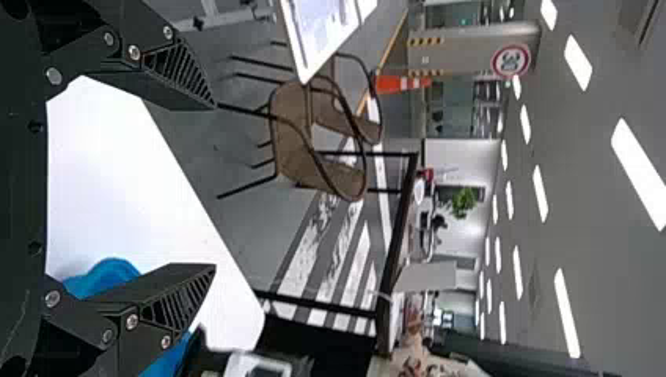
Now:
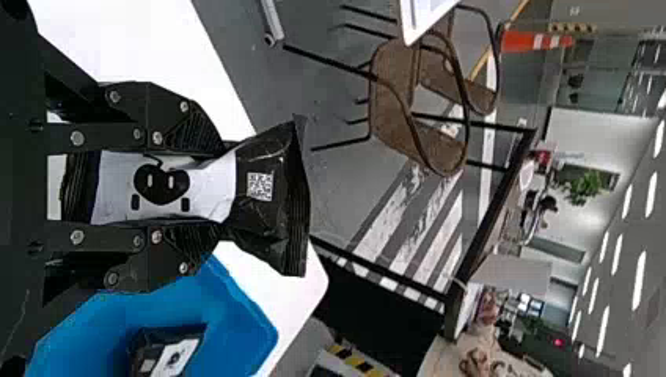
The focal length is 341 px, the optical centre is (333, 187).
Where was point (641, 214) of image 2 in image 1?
[506, 217]
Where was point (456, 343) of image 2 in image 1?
[391, 358]
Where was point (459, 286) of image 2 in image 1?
[384, 299]
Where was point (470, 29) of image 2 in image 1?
[349, 73]
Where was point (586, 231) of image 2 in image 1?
[472, 241]
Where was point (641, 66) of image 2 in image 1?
[480, 101]
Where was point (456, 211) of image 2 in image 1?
[364, 240]
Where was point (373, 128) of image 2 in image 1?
[279, 165]
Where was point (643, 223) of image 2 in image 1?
[510, 224]
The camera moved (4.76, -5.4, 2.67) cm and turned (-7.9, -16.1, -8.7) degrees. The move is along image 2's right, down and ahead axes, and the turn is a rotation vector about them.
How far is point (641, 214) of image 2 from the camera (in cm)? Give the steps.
Match in image 1: (506, 217)
Lens distortion: small
With the camera's turn undone = (506, 217) rotated by (7.9, 16.1, 8.7) degrees = (643, 211)
Shift in y = 211 - 214 = -3 px, too small to triangulate
Estimated depth: about 700.0 cm
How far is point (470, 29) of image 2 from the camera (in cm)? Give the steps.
Match in image 1: (349, 73)
Lens distortion: small
With the camera's turn undone = (349, 73) rotated by (7.9, 16.1, 8.7) degrees = (477, 20)
Shift in y = 20 - 29 = -9 px, too small to triangulate
Estimated depth: about 358.2 cm
